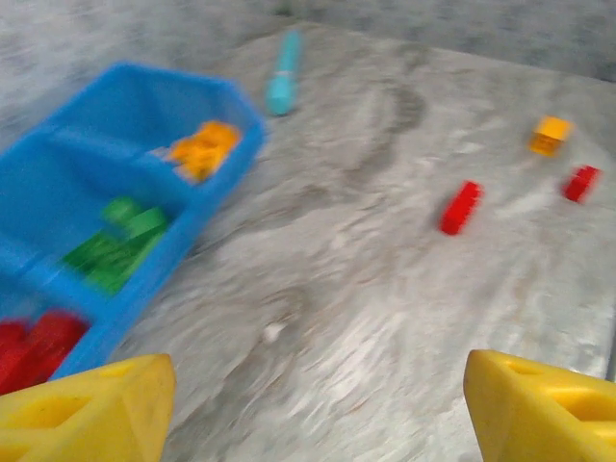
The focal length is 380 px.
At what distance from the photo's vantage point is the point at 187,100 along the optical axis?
53.3 centimetres

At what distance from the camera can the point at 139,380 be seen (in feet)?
0.249

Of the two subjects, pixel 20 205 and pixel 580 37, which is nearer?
pixel 20 205

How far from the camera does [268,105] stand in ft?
1.922

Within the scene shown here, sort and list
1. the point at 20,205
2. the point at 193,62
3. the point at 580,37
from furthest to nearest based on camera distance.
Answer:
the point at 193,62 > the point at 580,37 > the point at 20,205

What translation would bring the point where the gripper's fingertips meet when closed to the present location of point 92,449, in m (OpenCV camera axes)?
(-0.037, 0.000, -0.032)

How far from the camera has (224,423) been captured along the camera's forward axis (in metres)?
0.351

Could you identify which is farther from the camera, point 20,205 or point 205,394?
point 20,205

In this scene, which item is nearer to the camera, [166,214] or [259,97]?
[166,214]

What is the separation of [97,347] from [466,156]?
49.2 centimetres

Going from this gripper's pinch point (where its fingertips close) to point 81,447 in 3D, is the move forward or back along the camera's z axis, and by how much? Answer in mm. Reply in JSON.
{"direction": "back", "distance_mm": 35}

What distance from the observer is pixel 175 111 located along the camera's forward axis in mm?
563

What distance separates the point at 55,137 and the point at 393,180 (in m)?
0.423

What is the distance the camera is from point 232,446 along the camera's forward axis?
0.339 meters

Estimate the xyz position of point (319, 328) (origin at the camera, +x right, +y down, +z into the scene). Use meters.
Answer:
(0.007, 0.101, 0.395)

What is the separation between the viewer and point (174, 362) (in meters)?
0.389

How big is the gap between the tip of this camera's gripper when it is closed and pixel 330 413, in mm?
287

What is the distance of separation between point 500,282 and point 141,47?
0.639 m

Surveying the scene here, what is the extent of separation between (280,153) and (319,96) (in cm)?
14.0

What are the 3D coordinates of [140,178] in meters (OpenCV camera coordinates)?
(-0.200, -0.061, 0.435)

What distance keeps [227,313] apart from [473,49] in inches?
26.08

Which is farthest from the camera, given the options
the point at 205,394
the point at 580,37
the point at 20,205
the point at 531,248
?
the point at 580,37

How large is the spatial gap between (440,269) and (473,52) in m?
0.513

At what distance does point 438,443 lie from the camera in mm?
324

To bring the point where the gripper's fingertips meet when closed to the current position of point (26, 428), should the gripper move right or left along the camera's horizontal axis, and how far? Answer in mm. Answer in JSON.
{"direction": "left", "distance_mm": 47}

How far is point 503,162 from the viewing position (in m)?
0.500

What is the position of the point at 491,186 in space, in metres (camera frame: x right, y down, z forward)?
(0.228, -0.058, 0.479)
